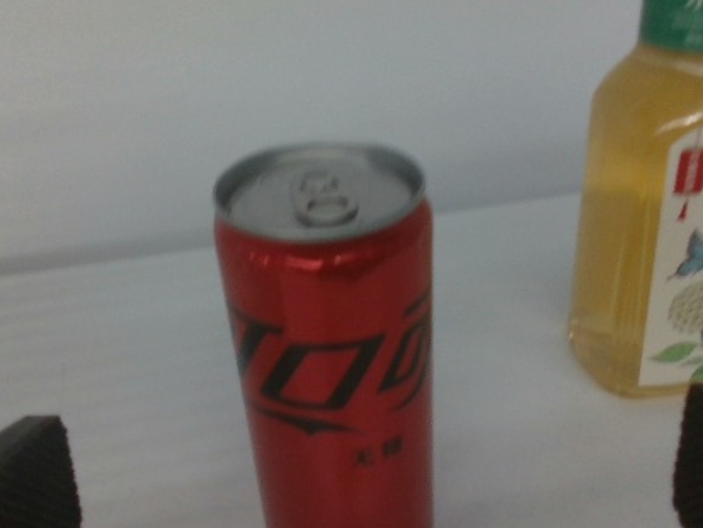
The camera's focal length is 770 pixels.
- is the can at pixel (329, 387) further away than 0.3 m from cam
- No
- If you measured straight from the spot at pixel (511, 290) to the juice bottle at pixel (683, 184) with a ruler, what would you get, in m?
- About 0.149 m
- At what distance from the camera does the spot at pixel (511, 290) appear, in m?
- About 0.415 m
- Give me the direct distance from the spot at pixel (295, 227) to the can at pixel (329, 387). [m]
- About 0.043 m
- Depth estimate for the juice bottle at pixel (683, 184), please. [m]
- About 0.276 m
